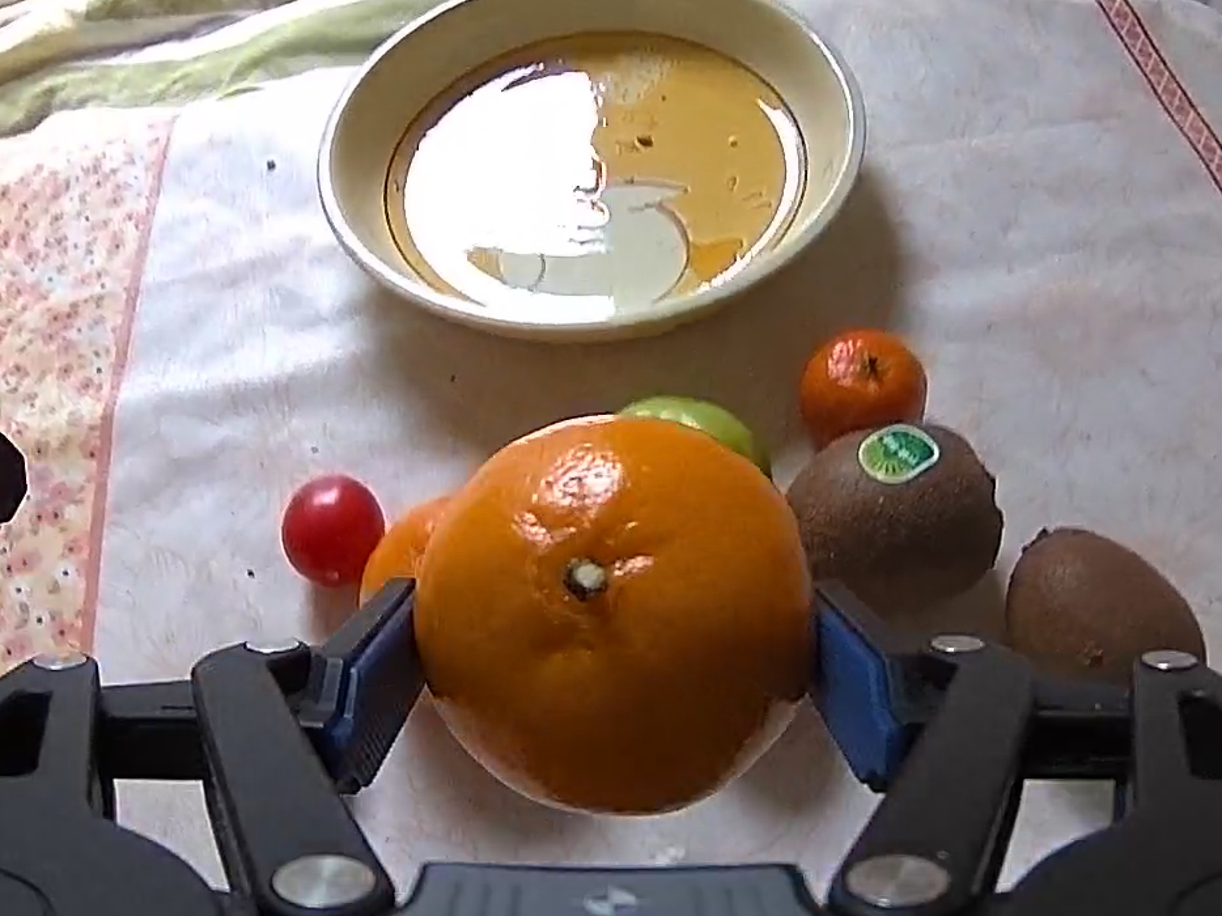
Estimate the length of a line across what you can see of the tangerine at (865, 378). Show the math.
Physical size: about 3.8 cm
Edge pixels: (799, 402), (919, 360)
Apparent size = sqrt((919 - 799)^2 + (402 - 360)^2) = 127 px
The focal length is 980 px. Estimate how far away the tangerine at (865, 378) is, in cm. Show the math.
Distance from the camera = focal length * physical size / apparent size = 980 * 3.8 / 127 = 29.3 cm
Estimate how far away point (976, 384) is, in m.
0.30
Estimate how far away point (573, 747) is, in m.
0.11
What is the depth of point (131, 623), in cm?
28.3
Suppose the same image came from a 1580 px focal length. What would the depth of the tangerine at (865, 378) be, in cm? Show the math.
Distance from the camera = focal length * physical size / apparent size = 1580 * 3.8 / 127 = 47.3 cm
